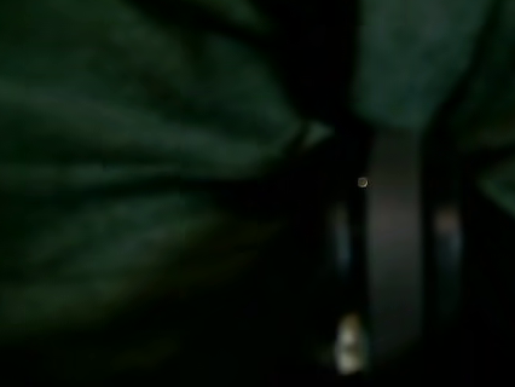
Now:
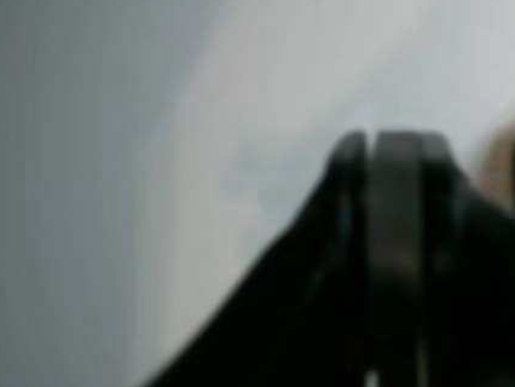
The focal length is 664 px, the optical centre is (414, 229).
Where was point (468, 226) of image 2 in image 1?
on the gripper
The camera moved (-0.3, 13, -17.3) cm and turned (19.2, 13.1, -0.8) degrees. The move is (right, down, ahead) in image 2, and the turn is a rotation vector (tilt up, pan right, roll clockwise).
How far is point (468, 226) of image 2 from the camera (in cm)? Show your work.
Same point in image 1: it moves with the camera, so can't triangulate
Depth ≈ 9.4 cm
